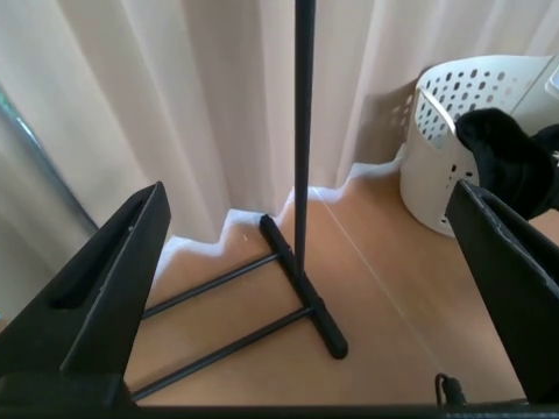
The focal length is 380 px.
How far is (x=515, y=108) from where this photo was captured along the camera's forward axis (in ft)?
3.362

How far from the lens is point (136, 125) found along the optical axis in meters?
0.685

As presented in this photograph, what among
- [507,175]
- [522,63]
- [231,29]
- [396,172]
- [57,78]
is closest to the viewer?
[57,78]

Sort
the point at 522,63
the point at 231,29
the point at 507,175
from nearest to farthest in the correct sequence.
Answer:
the point at 231,29, the point at 507,175, the point at 522,63

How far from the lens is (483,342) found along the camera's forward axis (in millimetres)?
863

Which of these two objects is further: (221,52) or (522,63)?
(522,63)

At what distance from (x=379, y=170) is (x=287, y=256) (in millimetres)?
424

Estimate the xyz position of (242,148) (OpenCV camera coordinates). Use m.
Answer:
(-0.082, -0.137, 0.858)

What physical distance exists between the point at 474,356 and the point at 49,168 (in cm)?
93.3

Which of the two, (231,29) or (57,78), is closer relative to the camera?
(57,78)

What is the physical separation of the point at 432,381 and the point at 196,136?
28.38 inches

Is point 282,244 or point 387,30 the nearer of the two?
point 387,30

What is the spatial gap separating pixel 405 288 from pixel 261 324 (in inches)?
14.53

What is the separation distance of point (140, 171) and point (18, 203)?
222mm

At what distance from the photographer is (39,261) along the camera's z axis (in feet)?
2.741

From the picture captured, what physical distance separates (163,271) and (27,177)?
1.479ft

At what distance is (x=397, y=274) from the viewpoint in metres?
0.976

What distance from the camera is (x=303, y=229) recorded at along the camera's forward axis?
0.777 meters

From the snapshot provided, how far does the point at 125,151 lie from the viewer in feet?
2.402

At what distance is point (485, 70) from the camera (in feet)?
3.261

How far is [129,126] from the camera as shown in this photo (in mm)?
692

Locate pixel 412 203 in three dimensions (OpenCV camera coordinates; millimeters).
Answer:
(364, -18, 1038)

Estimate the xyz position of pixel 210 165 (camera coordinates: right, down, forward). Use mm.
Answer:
(-155, -98, 858)
